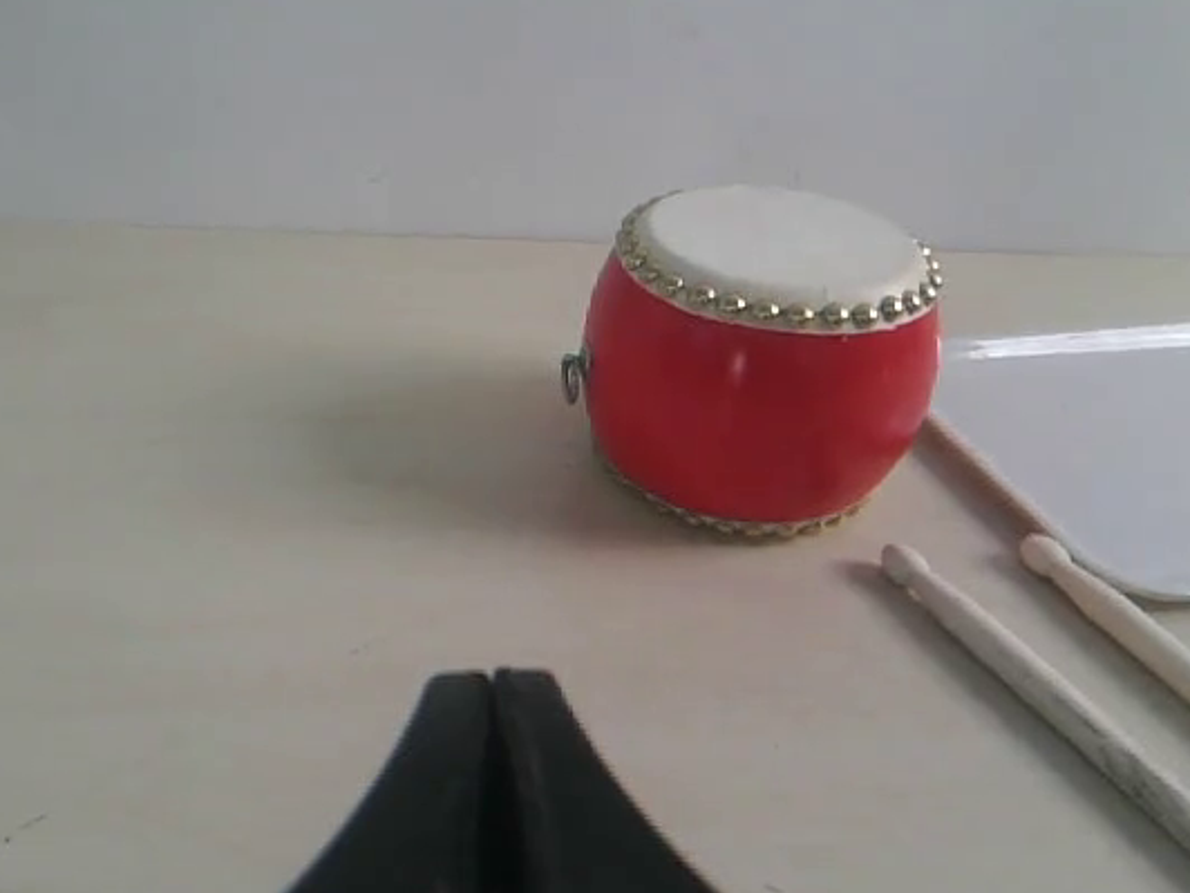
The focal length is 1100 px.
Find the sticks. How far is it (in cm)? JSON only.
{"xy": [1043, 688], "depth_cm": 37.3}
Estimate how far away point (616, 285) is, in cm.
42.1
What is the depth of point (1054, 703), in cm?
36.7
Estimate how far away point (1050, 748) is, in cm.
35.5
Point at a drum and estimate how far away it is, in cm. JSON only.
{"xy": [763, 359], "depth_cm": 38.4}
